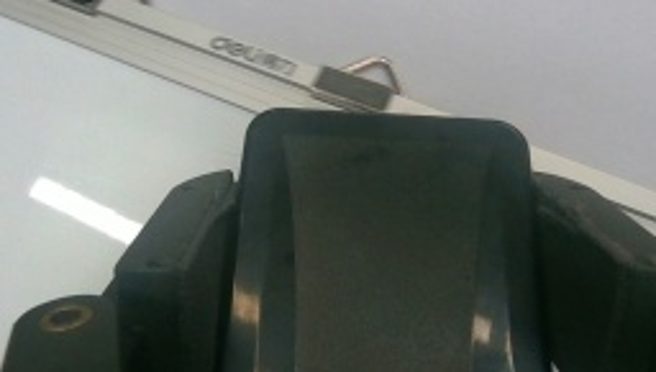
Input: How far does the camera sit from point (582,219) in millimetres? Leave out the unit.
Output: 79
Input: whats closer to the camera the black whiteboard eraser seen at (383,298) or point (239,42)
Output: black whiteboard eraser seen at (383,298)
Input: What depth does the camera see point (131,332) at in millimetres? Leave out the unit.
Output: 69
